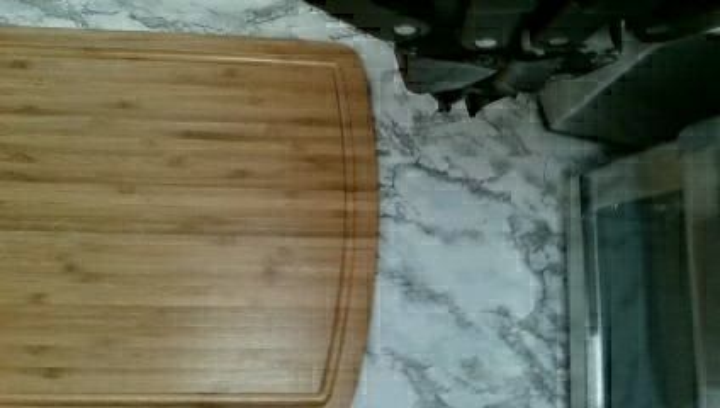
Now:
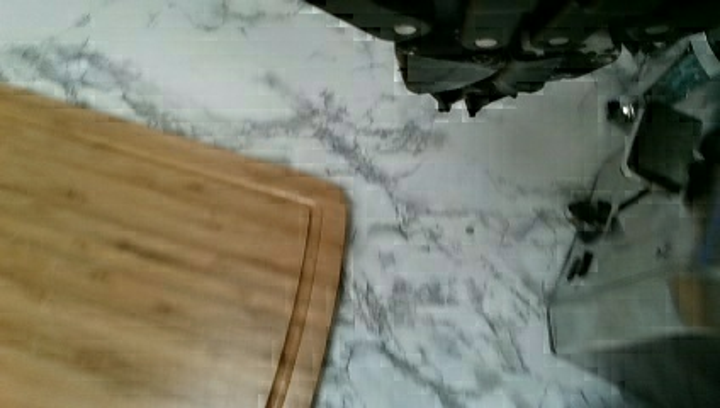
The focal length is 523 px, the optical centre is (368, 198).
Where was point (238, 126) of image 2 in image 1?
[242, 17]
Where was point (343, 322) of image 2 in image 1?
[381, 152]
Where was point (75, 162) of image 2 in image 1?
[116, 77]
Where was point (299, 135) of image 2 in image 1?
[298, 12]
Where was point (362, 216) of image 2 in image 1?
[371, 69]
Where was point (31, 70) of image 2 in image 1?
[35, 12]
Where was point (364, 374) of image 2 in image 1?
[407, 186]
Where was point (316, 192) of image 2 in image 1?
[332, 56]
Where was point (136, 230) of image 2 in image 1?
[192, 120]
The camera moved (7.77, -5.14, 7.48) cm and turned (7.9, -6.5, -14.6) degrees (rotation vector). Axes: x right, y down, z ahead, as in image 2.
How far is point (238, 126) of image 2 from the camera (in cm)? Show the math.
In image 1: (242, 17)
Lens distortion: small
Corrected for the turn = (242, 17) rotated by (-7.9, 6.5, 14.6) degrees = (344, 79)
Parallax in x = 344 - 238 = 106 px
Pixels from centre = 344 - 368 = -24 px
Depth = (focal length × move right - pixels from centre × move ahead) / parallax = (523 × 7.77 - (-24) × 7.48) / 106 = (4063.71 - (-179.52)) / 106 = 4243.23 / 106 = 40.0 cm
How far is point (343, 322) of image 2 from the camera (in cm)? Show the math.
In image 1: (381, 152)
Lens distortion: small
Corrected for the turn = (381, 152) rotated by (-7.9, 6.5, 14.6) degrees = (442, 236)
Parallax in x = 442 - 343 = 99 px
Pixels from centre = 442 - 368 = 74 px
Depth = (focal length × move right - pixels from centre × move ahead) / parallax = (523 × 7.77 - 74 × 7.48) / 99 = (4063.71 - 553.52) / 99 = 3510.19 / 99 = 35.5 cm
